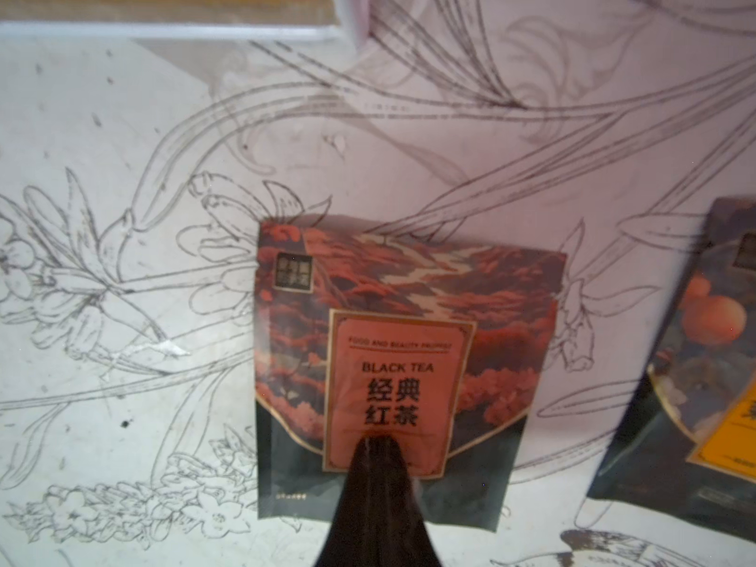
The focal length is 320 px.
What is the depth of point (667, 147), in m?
0.07
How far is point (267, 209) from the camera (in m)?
0.08
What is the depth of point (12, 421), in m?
0.10
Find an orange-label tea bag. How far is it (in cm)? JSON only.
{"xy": [398, 359], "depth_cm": 8.6}
